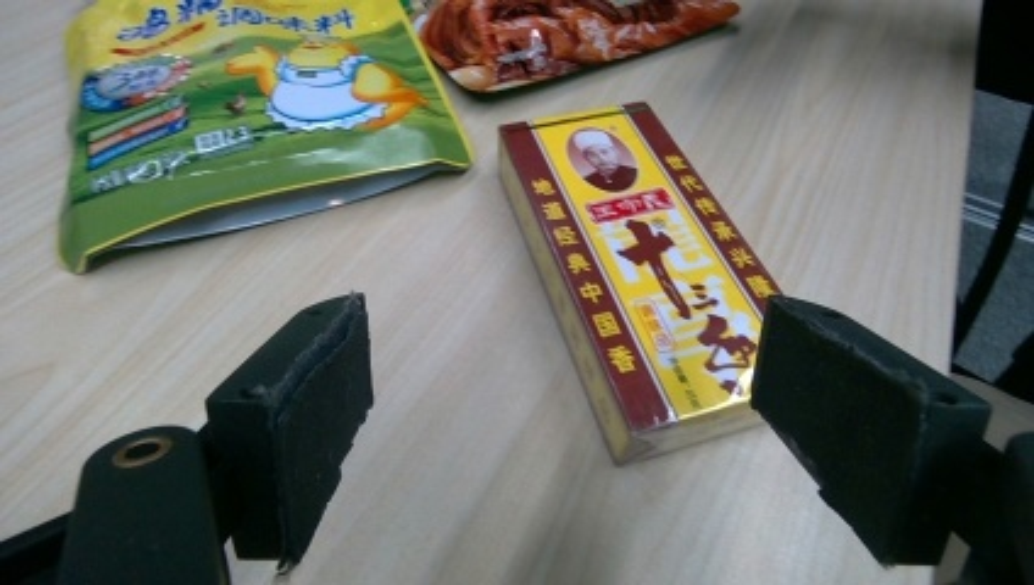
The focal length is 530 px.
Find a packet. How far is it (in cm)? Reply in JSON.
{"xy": [264, 113], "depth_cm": 19.1}
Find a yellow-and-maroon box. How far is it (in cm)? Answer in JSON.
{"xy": [659, 281], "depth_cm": 15.1}
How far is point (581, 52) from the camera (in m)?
0.249
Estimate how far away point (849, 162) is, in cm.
22.0
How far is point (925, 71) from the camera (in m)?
0.261
